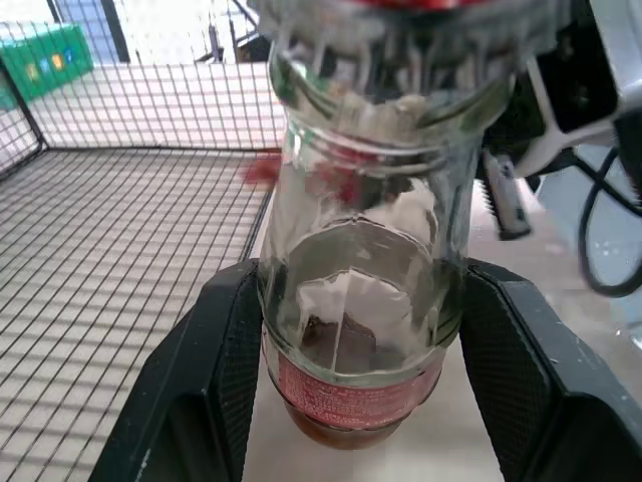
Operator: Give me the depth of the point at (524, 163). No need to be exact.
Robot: The camera is 15 centimetres from the point at (524, 163).
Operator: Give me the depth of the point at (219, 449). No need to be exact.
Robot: The camera is 6 centimetres from the point at (219, 449).
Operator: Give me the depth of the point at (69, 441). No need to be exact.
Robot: The camera is 17 centimetres from the point at (69, 441).
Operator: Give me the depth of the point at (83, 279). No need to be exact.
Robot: The camera is 26 centimetres from the point at (83, 279).
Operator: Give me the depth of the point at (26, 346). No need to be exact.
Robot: The camera is 21 centimetres from the point at (26, 346).
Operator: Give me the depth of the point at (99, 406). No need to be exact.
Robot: The camera is 19 centimetres from the point at (99, 406).
